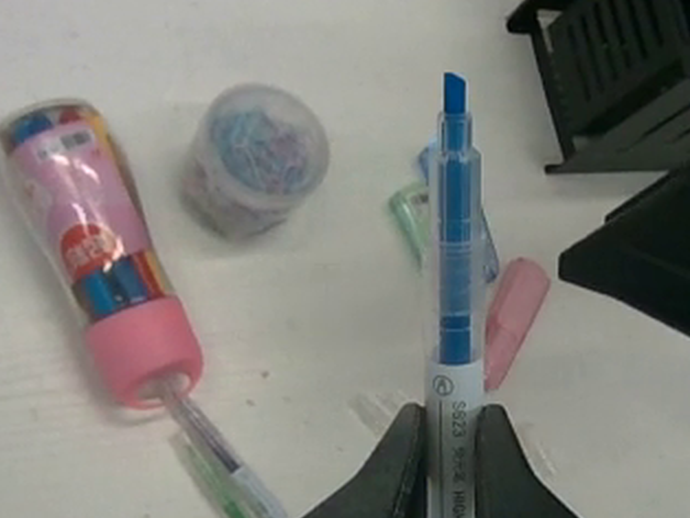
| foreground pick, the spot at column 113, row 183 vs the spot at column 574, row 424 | spot at column 113, row 183 |
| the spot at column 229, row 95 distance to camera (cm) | 41 |
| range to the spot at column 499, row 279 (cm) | 49 |
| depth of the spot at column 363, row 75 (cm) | 51 |
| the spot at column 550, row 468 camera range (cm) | 47 |
